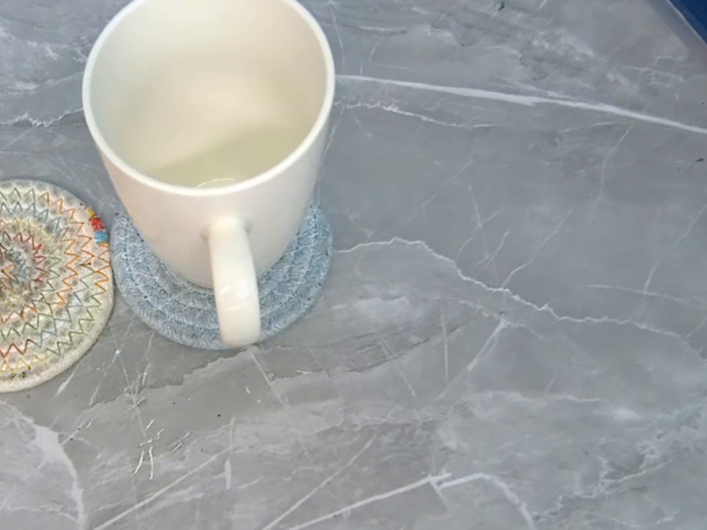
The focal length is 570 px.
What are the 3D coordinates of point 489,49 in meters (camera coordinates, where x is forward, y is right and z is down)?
(0.352, 0.068, -0.108)

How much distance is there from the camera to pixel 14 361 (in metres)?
0.233

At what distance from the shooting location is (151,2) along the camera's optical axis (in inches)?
7.70

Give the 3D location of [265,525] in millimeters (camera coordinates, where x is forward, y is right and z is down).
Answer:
(231, -37, 103)

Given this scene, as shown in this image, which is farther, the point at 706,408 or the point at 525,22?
the point at 525,22

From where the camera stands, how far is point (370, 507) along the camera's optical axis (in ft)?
0.795

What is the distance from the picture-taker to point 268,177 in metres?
0.174

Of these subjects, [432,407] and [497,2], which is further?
[497,2]

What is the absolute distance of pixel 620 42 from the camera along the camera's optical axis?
1.197ft

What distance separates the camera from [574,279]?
0.301 m

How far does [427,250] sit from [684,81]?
0.546 feet

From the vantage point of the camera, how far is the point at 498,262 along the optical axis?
11.76 inches

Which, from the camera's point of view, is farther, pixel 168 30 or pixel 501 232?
pixel 501 232

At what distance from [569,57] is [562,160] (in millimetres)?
62

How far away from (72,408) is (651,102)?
326mm

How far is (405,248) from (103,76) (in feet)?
0.531

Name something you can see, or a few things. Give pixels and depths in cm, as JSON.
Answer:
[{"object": "plain white mug", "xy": [210, 120], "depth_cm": 23.8}]

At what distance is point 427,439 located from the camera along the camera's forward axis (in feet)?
0.847
